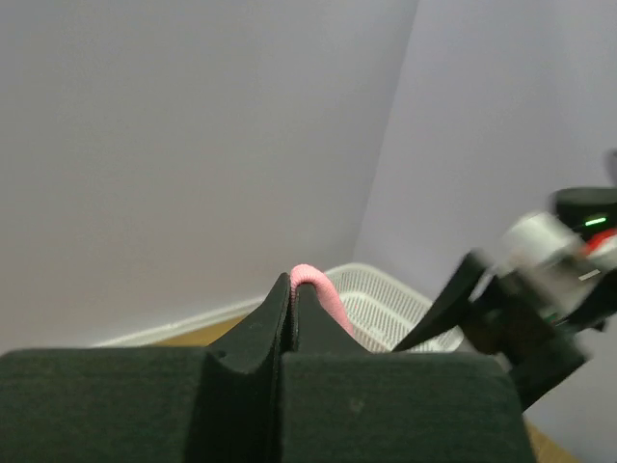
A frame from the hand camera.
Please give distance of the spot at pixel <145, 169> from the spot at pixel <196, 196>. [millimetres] 114 millimetres
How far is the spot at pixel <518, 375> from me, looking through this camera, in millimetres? 275 millimetres
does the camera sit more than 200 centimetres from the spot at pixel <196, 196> no
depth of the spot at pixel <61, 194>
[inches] 23.1 inches
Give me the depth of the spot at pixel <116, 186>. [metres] 0.633 metres
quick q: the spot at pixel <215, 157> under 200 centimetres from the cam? yes
